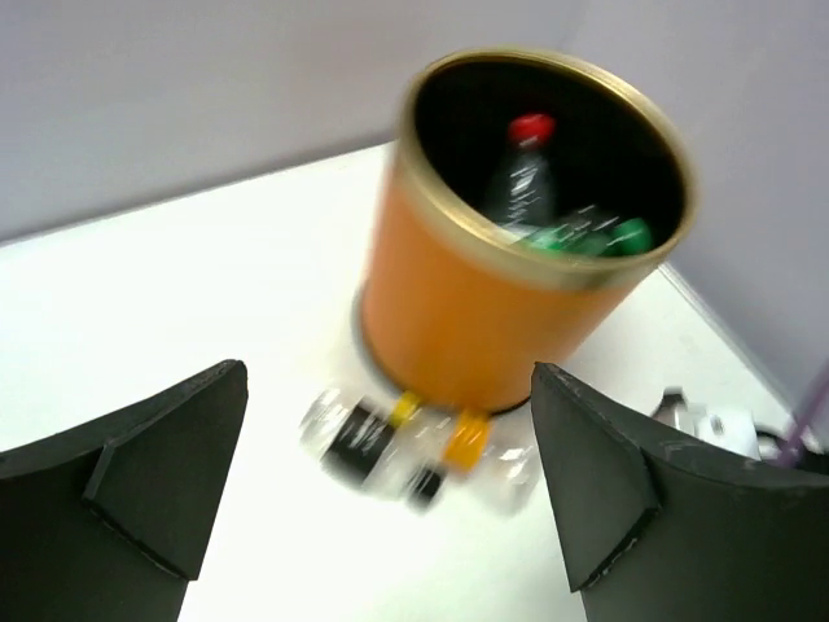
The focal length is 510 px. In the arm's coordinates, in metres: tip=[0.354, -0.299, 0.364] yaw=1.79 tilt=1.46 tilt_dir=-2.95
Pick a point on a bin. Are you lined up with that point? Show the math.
Bin: at (461, 305)
Where the gripper would land, going straight down: (317, 551)
Offset right in the image ≈ 0.079 m
Offset up in the image ≈ 0.140 m
Image right, in the arm's axes = (cos(yaw), sin(yaw)) = (cos(1.79), sin(1.79)) = (-0.217, 0.976)
Image up, in the arm's axes = (-sin(yaw), cos(yaw)) = (-0.976, -0.217)
Move = offset right × image right + offset up × image up = 0.079 × (-0.217, 0.976) + 0.140 × (-0.976, -0.217) = (-0.154, 0.047) m
Goal = tip + move = (0.354, -0.299) + (-0.154, 0.047) = (0.200, -0.252) m
Distance to move = √((-0.154)² + 0.047²) = 0.161 m
Lined up (within 0.02 m)? 0.161 ≥ 0.02, so no
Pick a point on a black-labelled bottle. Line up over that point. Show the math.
Black-labelled bottle: at (520, 200)
Where the gripper would land, going straight down: (317, 551)
Offset right in the image ≈ 0.141 m
Offset up in the image ≈ 0.263 m
Image right, in the arm's axes = (cos(yaw), sin(yaw)) = (cos(1.79), sin(1.79)) = (-0.217, 0.976)
Image up, in the arm's axes = (-sin(yaw), cos(yaw)) = (-0.976, -0.217)
Move = offset right × image right + offset up × image up = 0.141 × (-0.217, 0.976) + 0.263 × (-0.976, -0.217) = (-0.287, 0.081) m
Goal = tip + move = (0.354, -0.299) + (-0.287, 0.081) = (0.067, -0.218) m
Distance to move = √((-0.287)² + 0.081²) = 0.298 m
Lined up already (within 0.02 m)? 0.298 ≥ 0.02, so no
